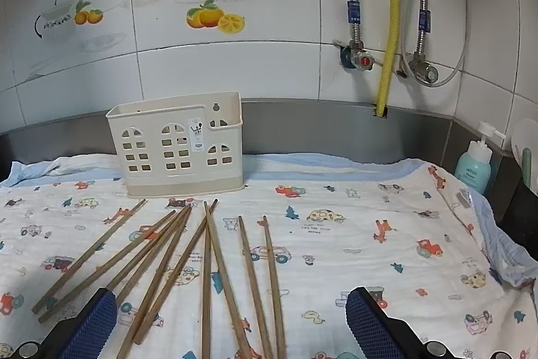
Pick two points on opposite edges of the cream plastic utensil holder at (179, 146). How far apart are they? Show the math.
Physical span ≈ 15.5 cm
Opposite edges: (172, 97), (182, 195)
Span in pixels = √((182 − 172)² + (195 − 97)²) = 99 px
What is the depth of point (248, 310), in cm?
26.7
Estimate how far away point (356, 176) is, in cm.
45.7
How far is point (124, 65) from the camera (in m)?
0.458
